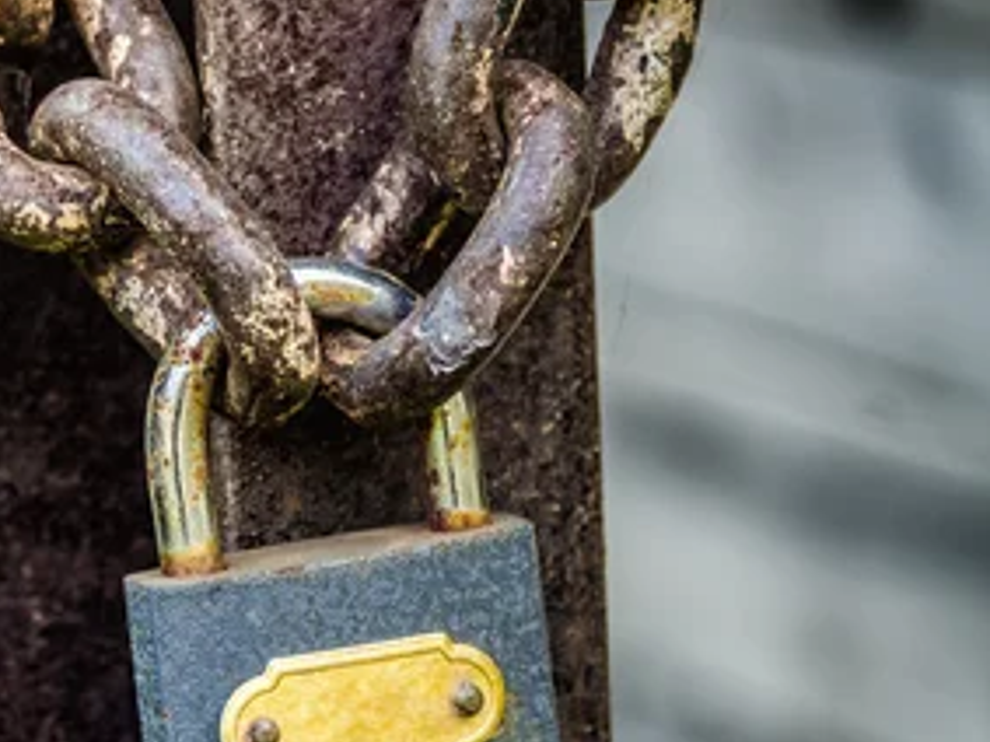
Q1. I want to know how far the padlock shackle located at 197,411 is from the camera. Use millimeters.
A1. 506 millimeters

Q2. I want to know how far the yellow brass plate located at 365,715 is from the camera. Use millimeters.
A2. 504 millimeters

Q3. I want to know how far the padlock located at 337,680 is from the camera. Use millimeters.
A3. 503 millimeters

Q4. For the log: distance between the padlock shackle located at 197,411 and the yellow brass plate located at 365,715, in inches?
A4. 1.6 inches

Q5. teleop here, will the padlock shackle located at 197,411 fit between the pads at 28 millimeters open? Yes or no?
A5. no

